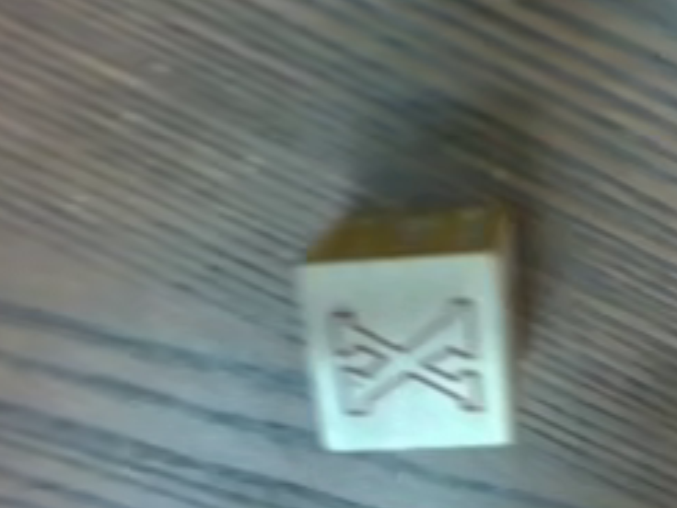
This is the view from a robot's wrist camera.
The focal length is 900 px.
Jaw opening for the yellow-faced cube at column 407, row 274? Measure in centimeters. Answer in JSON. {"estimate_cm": 3.0}
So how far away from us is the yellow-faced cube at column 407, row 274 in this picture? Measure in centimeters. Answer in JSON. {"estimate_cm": 13.0}
